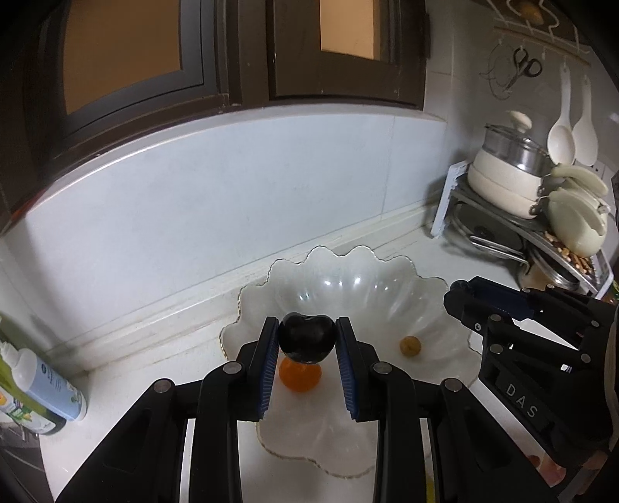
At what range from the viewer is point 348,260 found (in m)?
0.33

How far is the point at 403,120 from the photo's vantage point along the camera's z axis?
307 millimetres

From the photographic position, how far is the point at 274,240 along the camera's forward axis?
31.7cm

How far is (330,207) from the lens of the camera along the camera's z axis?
337 millimetres

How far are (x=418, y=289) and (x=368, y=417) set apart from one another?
0.867 feet

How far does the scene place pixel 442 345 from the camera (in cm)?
24.2

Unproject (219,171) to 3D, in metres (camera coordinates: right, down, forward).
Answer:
(-0.090, -0.094, 0.223)

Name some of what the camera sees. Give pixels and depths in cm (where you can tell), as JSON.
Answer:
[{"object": "small orange fruit", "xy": [301, 379], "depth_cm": 22.1}, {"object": "rack", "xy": [514, 228]}, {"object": "white scalloped bowl", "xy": [371, 279], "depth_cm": 32.0}, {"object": "little tan fruit", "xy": [409, 345], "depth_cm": 25.3}]

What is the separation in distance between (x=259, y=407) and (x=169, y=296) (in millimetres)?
265

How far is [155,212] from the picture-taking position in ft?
0.68

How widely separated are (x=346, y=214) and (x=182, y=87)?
32.3cm

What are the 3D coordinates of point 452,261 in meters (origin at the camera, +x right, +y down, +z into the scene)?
(0.286, -0.001, 0.405)

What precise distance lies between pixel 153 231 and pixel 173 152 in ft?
0.29

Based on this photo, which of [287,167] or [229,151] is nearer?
[229,151]

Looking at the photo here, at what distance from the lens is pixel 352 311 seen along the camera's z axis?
315 mm

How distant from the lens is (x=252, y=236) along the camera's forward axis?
0.965 ft

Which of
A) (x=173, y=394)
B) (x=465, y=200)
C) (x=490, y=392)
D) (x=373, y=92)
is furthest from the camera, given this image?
(x=465, y=200)
